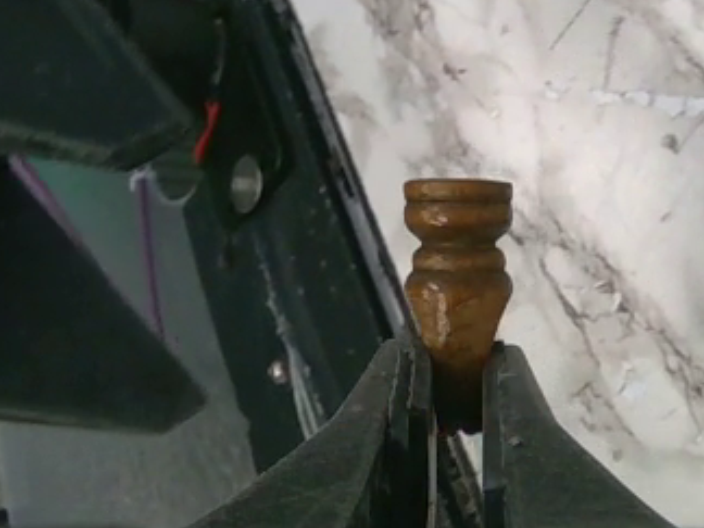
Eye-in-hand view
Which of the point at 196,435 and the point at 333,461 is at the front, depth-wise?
point at 333,461
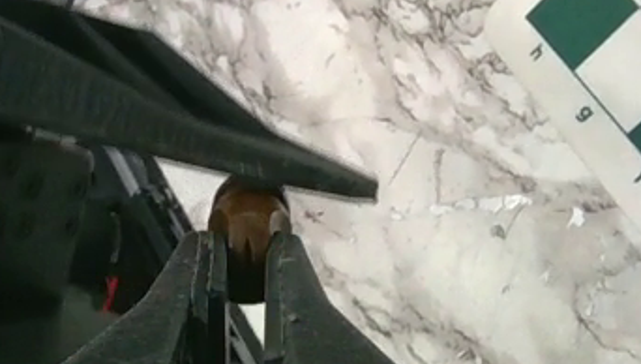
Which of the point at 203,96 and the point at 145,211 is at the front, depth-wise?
point at 203,96
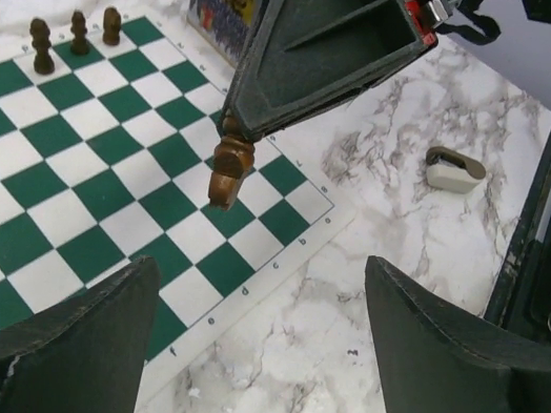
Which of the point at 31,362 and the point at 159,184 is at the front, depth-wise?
point at 31,362
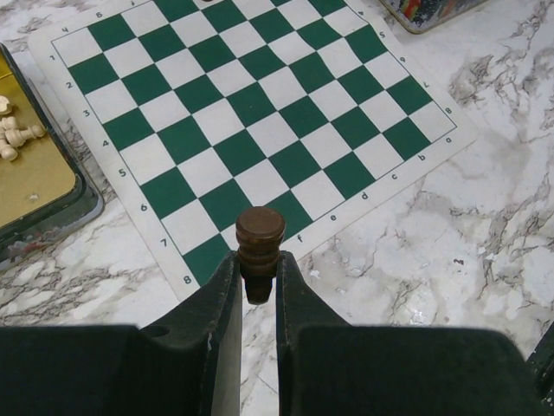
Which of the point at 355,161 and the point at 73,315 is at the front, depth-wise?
point at 73,315
